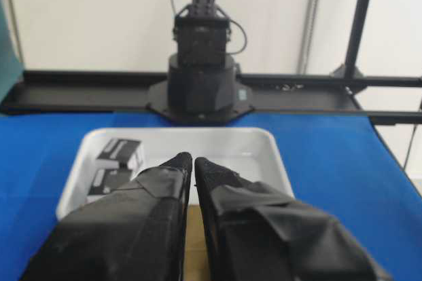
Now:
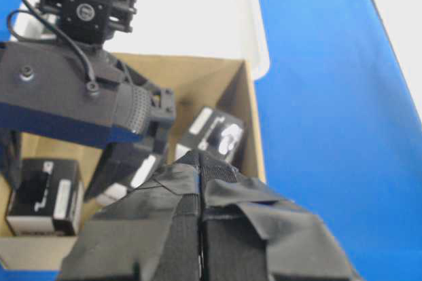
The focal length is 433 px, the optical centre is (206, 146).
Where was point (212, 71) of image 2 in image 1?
hidden
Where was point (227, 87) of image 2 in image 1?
hidden
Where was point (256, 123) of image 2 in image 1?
hidden
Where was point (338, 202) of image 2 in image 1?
out of view
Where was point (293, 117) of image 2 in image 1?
hidden
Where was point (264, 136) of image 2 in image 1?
hidden
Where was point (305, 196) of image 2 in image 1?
out of view
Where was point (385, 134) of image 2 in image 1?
out of view
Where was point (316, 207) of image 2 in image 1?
out of view
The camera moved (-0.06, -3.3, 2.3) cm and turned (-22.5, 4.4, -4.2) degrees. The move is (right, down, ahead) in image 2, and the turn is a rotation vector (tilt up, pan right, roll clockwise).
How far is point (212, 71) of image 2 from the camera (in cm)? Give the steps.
In image 1: hidden, so can't triangulate
Estimated depth ~ 46.6 cm
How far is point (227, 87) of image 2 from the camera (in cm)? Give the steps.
In image 1: hidden, so can't triangulate
Estimated depth ~ 48.8 cm
